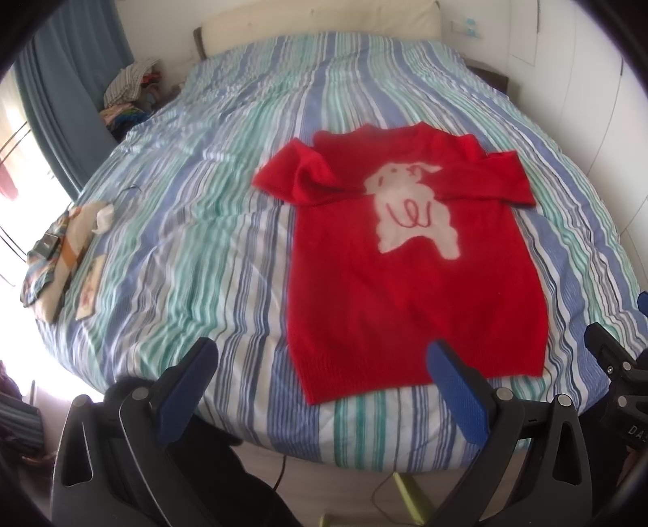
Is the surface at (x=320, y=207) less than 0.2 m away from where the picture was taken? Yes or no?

No

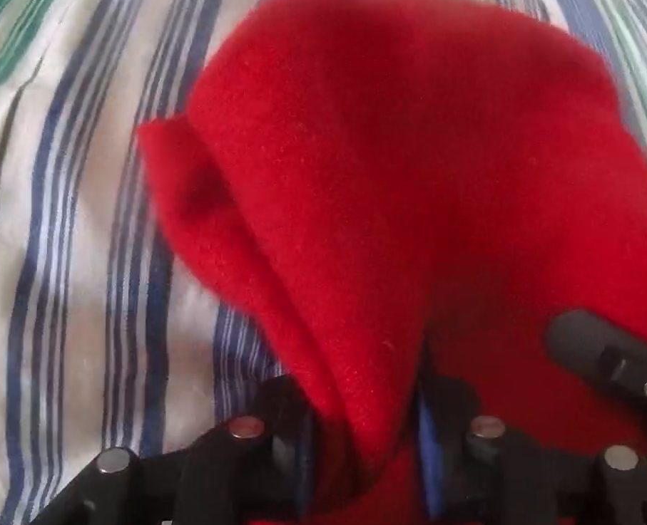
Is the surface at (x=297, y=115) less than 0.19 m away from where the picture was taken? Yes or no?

Yes

